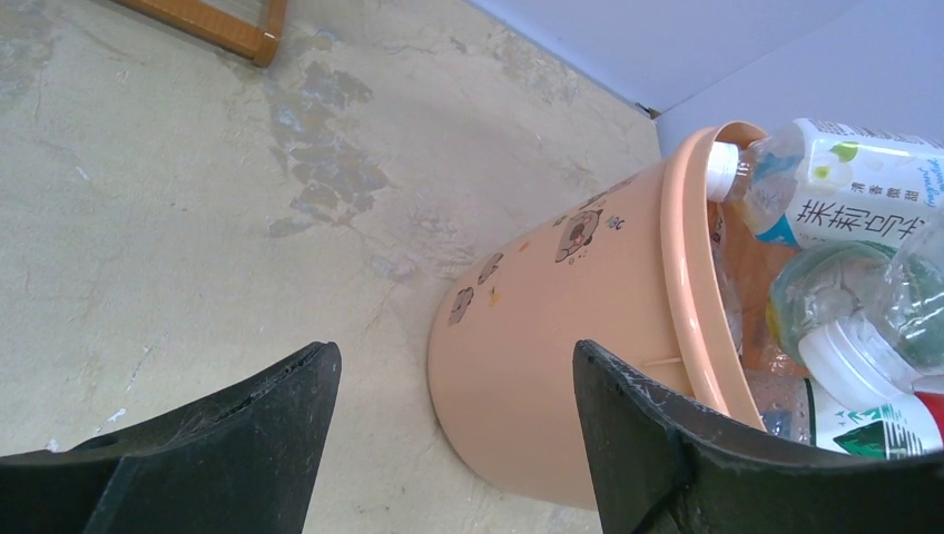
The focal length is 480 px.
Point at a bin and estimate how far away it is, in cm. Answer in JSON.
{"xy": [601, 278], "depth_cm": 24.4}
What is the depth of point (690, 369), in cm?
19.5
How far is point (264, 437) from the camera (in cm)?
9.5
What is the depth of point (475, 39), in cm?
54.8
